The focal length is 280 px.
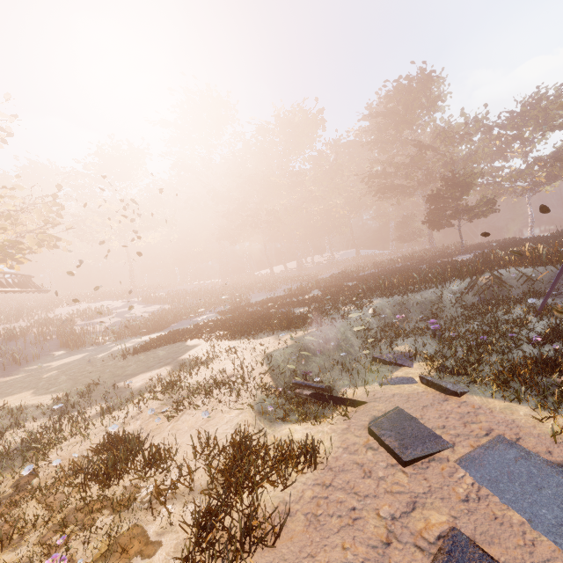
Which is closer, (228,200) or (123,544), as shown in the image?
(123,544)

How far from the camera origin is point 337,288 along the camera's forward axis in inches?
969

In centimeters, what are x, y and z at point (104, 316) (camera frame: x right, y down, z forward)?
(-2174, 426, 3453)

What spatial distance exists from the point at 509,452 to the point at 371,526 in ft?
8.71

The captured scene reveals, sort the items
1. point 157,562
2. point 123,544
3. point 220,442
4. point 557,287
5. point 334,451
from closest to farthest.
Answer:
point 157,562 → point 123,544 → point 334,451 → point 220,442 → point 557,287

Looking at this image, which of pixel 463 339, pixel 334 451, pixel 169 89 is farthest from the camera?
pixel 169 89

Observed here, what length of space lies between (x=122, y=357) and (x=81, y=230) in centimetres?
4200

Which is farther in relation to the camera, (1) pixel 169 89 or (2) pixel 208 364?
(1) pixel 169 89

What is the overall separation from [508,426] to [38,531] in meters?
8.86

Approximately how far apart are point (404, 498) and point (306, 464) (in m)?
1.69

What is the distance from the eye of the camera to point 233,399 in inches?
326

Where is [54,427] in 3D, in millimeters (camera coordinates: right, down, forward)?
(-7695, 4975, 9562)

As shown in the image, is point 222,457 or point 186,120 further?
point 186,120

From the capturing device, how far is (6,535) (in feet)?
16.5

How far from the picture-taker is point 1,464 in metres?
7.59

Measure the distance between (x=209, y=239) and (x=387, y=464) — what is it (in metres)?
79.5

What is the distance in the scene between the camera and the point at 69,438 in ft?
26.2

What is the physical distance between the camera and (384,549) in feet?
12.1

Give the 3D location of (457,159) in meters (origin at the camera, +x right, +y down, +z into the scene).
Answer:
(26.92, -18.60, 42.97)

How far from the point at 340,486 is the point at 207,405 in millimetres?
4610

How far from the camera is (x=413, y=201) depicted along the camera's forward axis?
226 feet

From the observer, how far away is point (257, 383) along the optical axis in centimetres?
834

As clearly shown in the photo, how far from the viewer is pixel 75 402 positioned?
11352 mm
